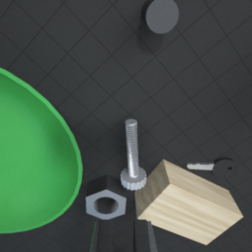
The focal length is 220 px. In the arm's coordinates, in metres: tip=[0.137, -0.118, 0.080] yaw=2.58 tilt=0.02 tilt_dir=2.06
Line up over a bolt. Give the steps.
Bolt: pixel (133, 173)
Going straight down, the gripper lands at: (120, 127)
Gap right in the image ~ 0.011 m
Gap up in the image ~ -0.039 m
Image right, in the arm's axes = (cos(yaw), sin(yaw)) = (cos(2.58), sin(2.58)) = (-0.846, 0.533)
Image up, in the arm's axes = (-sin(yaw), cos(yaw)) = (-0.533, -0.846)
Move = gap right * image right + gap up * image up = 0.011 * (-0.846, 0.533) + (-0.039) * (-0.533, -0.846) = (0.011, 0.039) m
Goal = tip + move = (0.137, -0.118) + (0.011, 0.039) = (0.148, -0.079) m
Length of the move = sqrt(0.011**2 + 0.039**2) = 0.041 m
Lined up already (within 0.02 m)? 0.041 >= 0.02, so no
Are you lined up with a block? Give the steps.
Block: pixel (186, 204)
Going straight down, the gripper lands at: (120, 127)
Gap right in the image ~ 0.057 m
Gap up in the image ~ -0.060 m
Image right, in the arm's axes = (cos(yaw), sin(yaw)) = (cos(2.58), sin(2.58)) = (-0.846, 0.533)
Image up, in the arm's axes = (-sin(yaw), cos(yaw)) = (-0.533, -0.846)
Move = gap right * image right + gap up * image up = 0.057 * (-0.846, 0.533) + (-0.060) * (-0.533, -0.846) = (-0.016, 0.081) m
Goal = tip + move = (0.137, -0.118) + (-0.016, 0.081) = (0.121, -0.037) m
Length of the move = sqrt((-0.016)**2 + 0.081**2) = 0.083 m
Lined up (within 0.02 m)? 0.083 >= 0.02, so no
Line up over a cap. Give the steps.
Cap: pixel (160, 15)
Going straight down, the gripper lands at: (120, 127)
Gap right in the image ~ 0.022 m
Gap up in the image ~ 0.091 m
Image right, in the arm's axes = (cos(yaw), sin(yaw)) = (cos(2.58), sin(2.58)) = (-0.846, 0.533)
Image up, in the arm's axes = (-sin(yaw), cos(yaw)) = (-0.533, -0.846)
Move = gap right * image right + gap up * image up = 0.022 * (-0.846, 0.533) + 0.091 * (-0.533, -0.846) = (-0.067, -0.065) m
Goal = tip + move = (0.137, -0.118) + (-0.067, -0.065) = (0.070, -0.183) m
Length of the move = sqrt((-0.067)**2 + (-0.065)**2) = 0.093 m
Lined up already (within 0.02 m)? 0.093 >= 0.02, so no
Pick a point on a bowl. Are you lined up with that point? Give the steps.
Bowl: pixel (7, 152)
Going straight down, the gripper lands at: (120, 127)
Gap right in the image ~ -0.104 m
Gap up in the image ~ -0.022 m
Image right, in the arm's axes = (cos(yaw), sin(yaw)) = (cos(2.58), sin(2.58)) = (-0.846, 0.533)
Image up, in the arm's axes = (-sin(yaw), cos(yaw)) = (-0.533, -0.846)
Move = gap right * image right + gap up * image up = -0.104 * (-0.846, 0.533) + (-0.022) * (-0.533, -0.846) = (0.100, -0.037) m
Goal = tip + move = (0.137, -0.118) + (0.100, -0.037) = (0.237, -0.155) m
Length of the move = sqrt(0.100**2 + (-0.037)**2) = 0.107 m
Lined up (within 0.02 m)? 0.107 >= 0.02, so no
